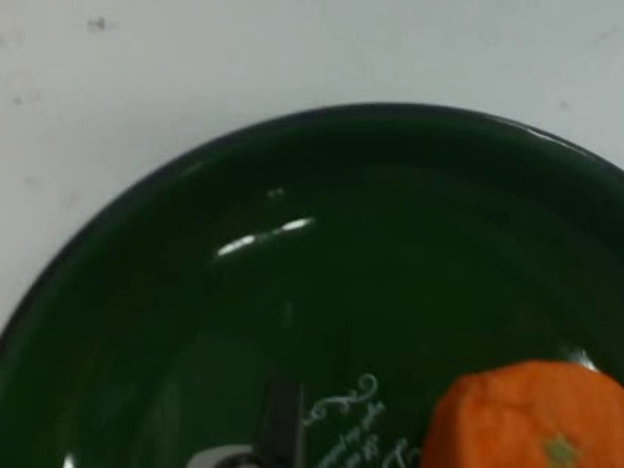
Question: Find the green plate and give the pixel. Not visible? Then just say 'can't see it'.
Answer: (167, 328)

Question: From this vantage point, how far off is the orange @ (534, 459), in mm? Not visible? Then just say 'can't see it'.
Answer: 212 millimetres.

